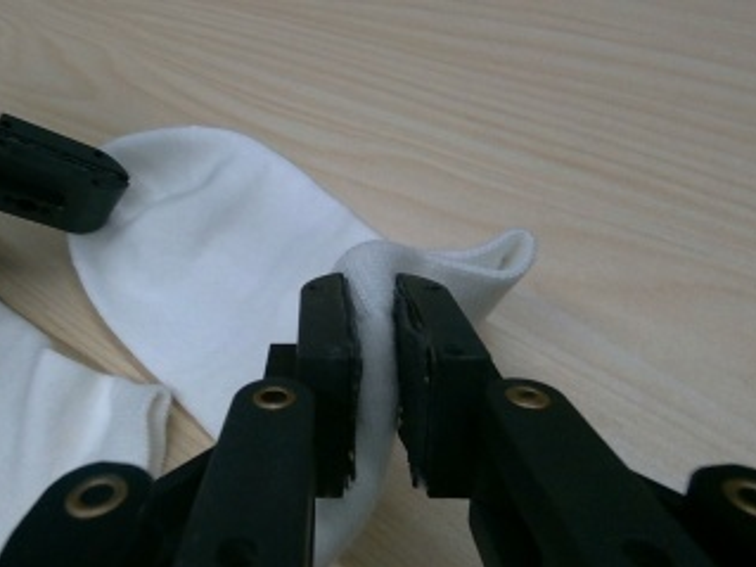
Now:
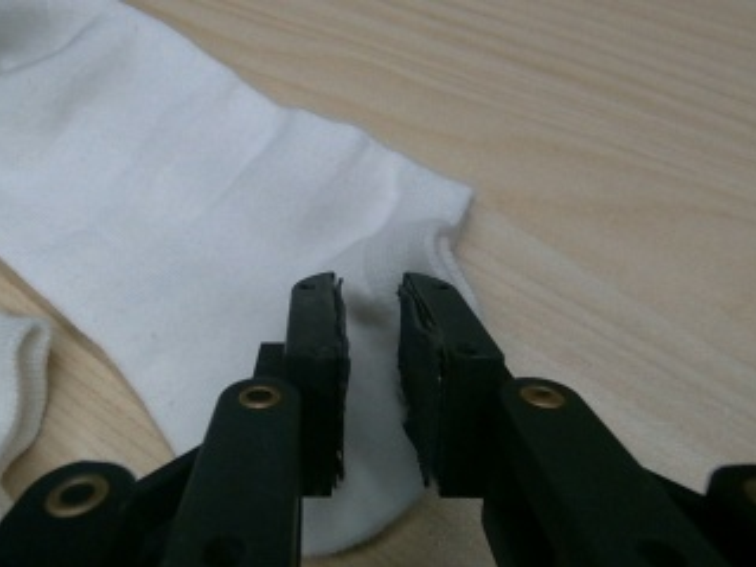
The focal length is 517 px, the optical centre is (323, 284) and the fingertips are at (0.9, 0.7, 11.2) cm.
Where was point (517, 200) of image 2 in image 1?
[552, 281]
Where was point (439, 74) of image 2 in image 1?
[479, 170]
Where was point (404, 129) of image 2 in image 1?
[451, 219]
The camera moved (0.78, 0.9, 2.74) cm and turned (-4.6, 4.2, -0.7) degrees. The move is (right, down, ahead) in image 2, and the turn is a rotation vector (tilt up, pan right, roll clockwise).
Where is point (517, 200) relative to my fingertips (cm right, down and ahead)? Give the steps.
In image 1: (552, 281)
Lens distortion: small
With the camera's turn undone = (552, 281) rotated by (4.6, -4.2, 0.7) degrees = (509, 243)
Parallax in y = 243 - 200 = 43 px
Pixels from centre = 243 - 284 = -41 px
Depth = (focal length * move down - pixels from centre * move ahead) / parallax = (517 * 0.9 - (-41) * 2.74) / 43 = (465.3 - (-112.34)) / 43 = 577.64 / 43 = 13.4 cm
Right of the camera = (x - centre x) * depth / focal length = (517 - 323) * 13.4 / 517 = 5.0 cm
Down from the camera = (y - centre y) * depth / focal length = (200 - 284) * 13.4 / 517 = -2.2 cm
From the fingertips = (right, down, depth) - fingertips = (5.0, -2.2, 13.4) - (0.9, 0.7, 11.2) = (4.1, -2.9, 2.2) cm
Between the fingers? no
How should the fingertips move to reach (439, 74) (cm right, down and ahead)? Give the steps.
In image 1: (479, 170)
Lens distortion: small
With the camera's turn undone = (479, 170) rotated by (4.6, -4.2, 0.7) degrees = (443, 130)
Parallax in y = 130 - 74 = 56 px
Pixels from centre = 130 - 284 = -154 px
Depth = (focal length * move down - pixels from centre * move ahead) / parallax = (517 * 0.9 - (-154) * 2.74) / 56 = (465.3 - (-421.96)) / 56 = 887.26 / 56 = 15.8 cm
Right of the camera = (x - centre x) * depth / focal length = (439 - 323) * 15.8 / 517 = 3.5 cm
Down from the camera = (y - centre y) * depth / focal length = (74 - 284) * 15.8 / 517 = -6.4 cm
From the fingertips = (right, down, depth) - fingertips = (3.5, -6.4, 15.8) - (0.9, 0.7, 11.2) = (2.6, -7.1, 4.6) cm
Between the fingers? no
